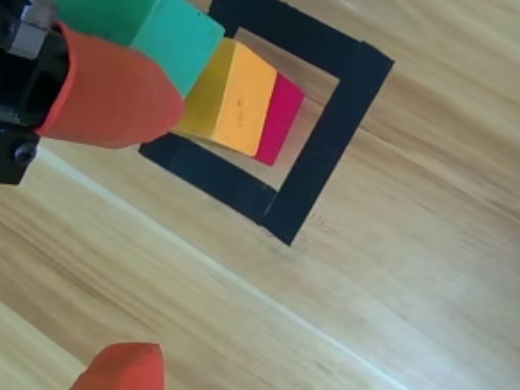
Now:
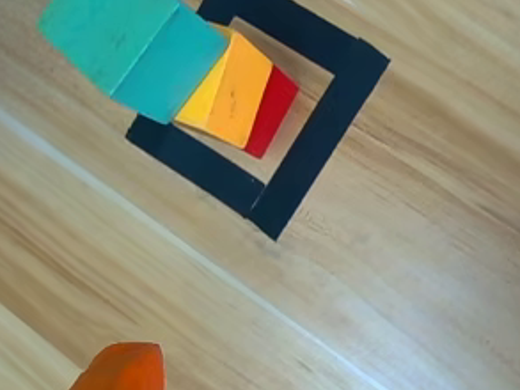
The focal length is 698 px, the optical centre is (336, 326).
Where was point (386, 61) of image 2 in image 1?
[390, 62]
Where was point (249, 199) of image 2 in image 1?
[261, 206]
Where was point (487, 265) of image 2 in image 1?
[499, 259]
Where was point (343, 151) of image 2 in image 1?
[351, 153]
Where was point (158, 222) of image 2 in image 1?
[174, 233]
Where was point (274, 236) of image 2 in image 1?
[287, 241]
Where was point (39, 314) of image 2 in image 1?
[63, 329]
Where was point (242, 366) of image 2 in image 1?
[262, 370]
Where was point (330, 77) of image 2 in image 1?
[336, 81]
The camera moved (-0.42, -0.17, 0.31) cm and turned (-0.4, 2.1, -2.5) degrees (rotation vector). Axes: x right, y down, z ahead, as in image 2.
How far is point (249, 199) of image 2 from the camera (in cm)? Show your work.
In image 1: (261, 206)
Lens distortion: small
Without the rotation = (261, 206) rotated by (0.4, -2.1, 2.5) degrees = (240, 197)
Parallax in x = 240 - 249 = -9 px, too small to triangulate
Estimated depth: about 34.9 cm
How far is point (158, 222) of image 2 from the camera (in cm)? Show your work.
In image 1: (174, 233)
Lens distortion: small
Without the rotation = (174, 233) rotated by (0.4, -2.1, 2.5) degrees = (151, 220)
Parallax in x = 151 - 158 = -7 px, too small to triangulate
Estimated depth: about 36.3 cm
